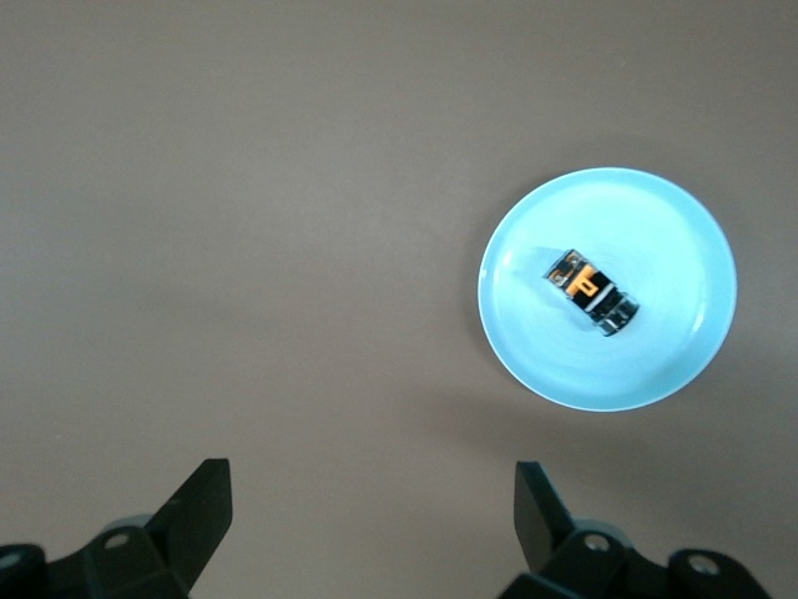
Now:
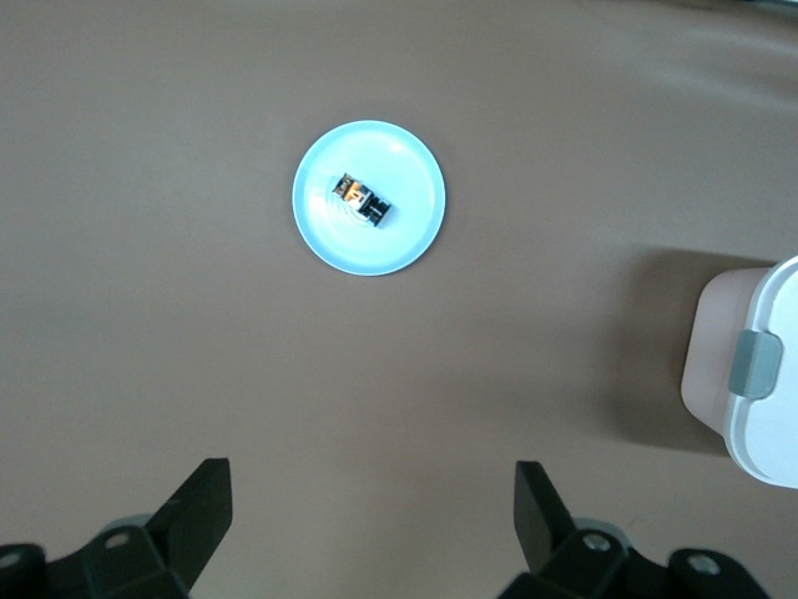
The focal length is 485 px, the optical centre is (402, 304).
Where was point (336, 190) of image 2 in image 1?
[552, 274]
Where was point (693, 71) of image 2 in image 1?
out of view
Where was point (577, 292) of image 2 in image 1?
out of view
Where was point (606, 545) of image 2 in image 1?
on the gripper
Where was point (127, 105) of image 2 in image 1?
[257, 125]
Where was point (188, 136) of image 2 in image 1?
[333, 173]
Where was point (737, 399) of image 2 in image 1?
out of view
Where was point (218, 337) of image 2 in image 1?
[341, 462]
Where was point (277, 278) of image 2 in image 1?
[436, 391]
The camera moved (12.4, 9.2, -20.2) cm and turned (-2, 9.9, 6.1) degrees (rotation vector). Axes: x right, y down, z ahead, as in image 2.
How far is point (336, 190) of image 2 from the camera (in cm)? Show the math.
In image 1: (552, 274)
Lens distortion: small
Corrected for the turn = (552, 274) rotated by (2, -9.9, -6.1) degrees = (460, 247)
Parallax in x = 460 − 336 = 124 px
Pixels from centre = 460 − 402 = 58 px
Depth = (focal length × move right − pixels from centre × move ahead) / parallax = (485 × 12.4 − 58 × (-20.2)) / 124 = (6014 − (-1171.6)) / 124 = 7185.6 / 124 = 57.9 cm
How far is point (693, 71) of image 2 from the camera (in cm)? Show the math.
In image 1: out of view, so can't triangulate
Depth by eye ≈ 58.4 cm
